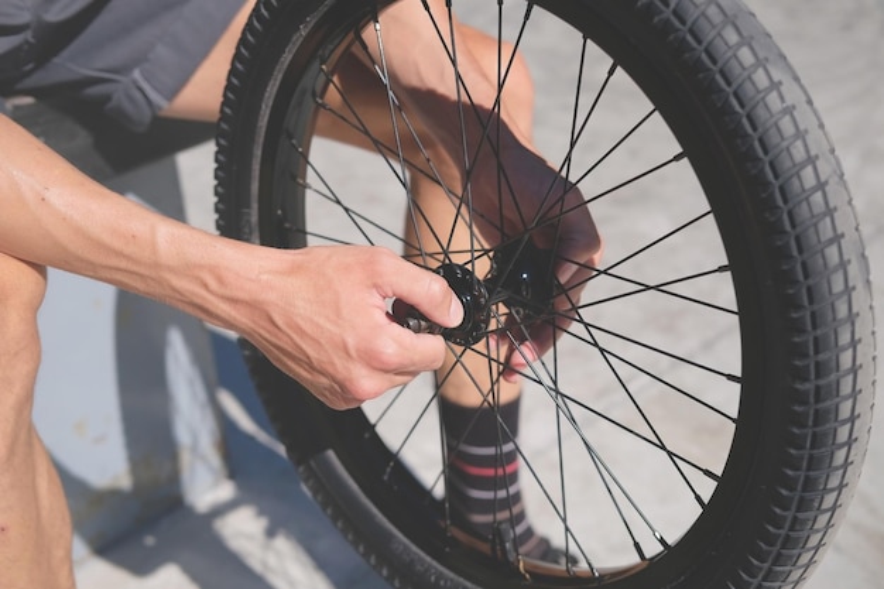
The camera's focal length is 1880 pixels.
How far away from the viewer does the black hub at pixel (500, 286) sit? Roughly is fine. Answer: 148 cm
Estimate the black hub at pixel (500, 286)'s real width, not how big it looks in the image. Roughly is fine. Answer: 6 cm
